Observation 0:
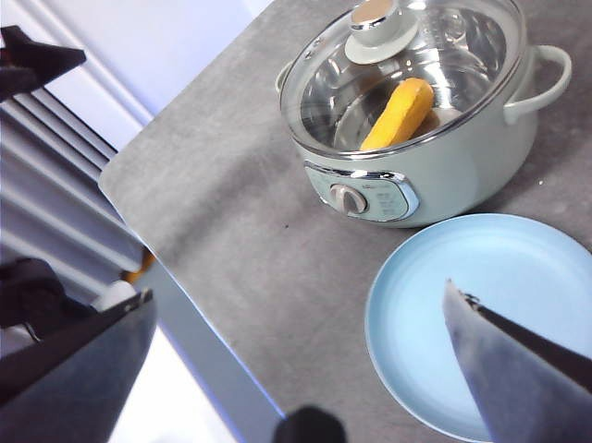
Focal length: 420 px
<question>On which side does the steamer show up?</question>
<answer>right</answer>
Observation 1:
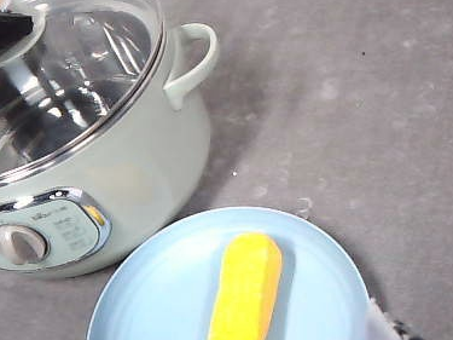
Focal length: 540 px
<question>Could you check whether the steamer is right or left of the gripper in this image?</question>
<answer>left</answer>
